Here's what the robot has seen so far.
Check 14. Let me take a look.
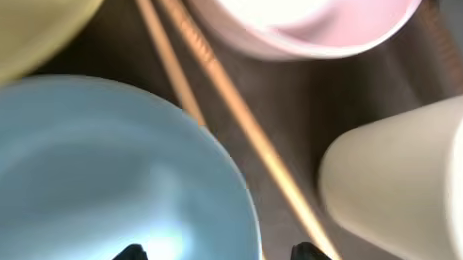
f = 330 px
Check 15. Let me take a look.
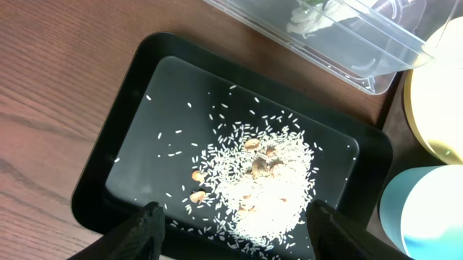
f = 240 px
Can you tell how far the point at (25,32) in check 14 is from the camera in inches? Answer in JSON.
{"value_in": 5.1}
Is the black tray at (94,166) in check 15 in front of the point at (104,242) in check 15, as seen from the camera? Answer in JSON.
{"value": false}
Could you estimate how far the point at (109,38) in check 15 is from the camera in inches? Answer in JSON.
{"value_in": 9.3}
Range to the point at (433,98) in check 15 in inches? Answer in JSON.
{"value_in": 11.1}
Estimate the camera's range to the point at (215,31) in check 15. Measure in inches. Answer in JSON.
{"value_in": 9.9}
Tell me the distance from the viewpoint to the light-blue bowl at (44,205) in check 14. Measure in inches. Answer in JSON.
{"value_in": 5.0}
